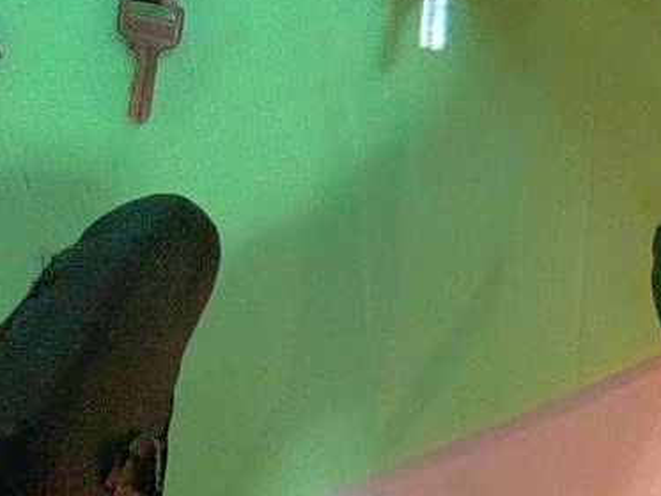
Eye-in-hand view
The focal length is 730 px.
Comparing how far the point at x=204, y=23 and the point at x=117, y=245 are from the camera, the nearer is the point at x=117, y=245.
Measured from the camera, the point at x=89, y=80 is two hundred twenty-three millimetres away.
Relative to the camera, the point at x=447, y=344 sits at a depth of three hundred forty-nine millimetres.
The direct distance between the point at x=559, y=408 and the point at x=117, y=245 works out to three hundred seventy-four millimetres.
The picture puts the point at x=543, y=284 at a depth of three hundred fifty-six millimetres.
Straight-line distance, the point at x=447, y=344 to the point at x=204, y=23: one hundred ninety-five millimetres.
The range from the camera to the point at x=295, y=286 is two hundred ninety-five millimetres.
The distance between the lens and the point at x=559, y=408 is four hundred thirteen millimetres.
